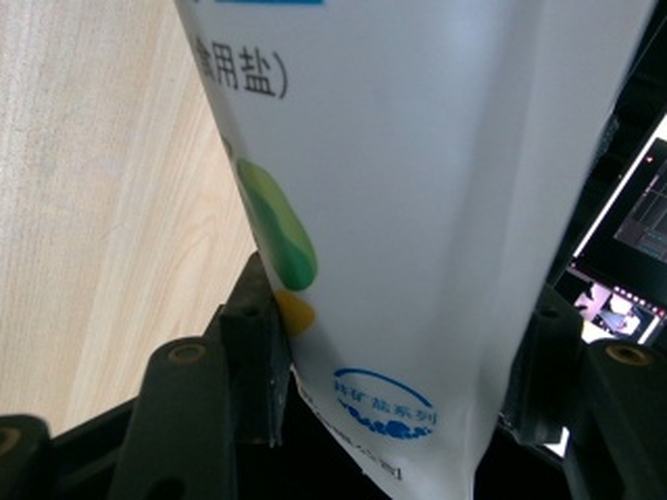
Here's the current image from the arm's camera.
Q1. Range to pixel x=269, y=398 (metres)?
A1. 0.078 m from the camera.

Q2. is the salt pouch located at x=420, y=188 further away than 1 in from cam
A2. yes

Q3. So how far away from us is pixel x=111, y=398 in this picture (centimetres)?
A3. It's 28.8 cm away.

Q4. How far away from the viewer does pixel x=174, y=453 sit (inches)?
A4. 2.0 in, roughly.

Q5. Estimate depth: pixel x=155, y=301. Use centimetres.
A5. Somewhere near 27.4 cm.

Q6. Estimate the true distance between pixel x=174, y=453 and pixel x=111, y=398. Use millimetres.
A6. approx 275 mm

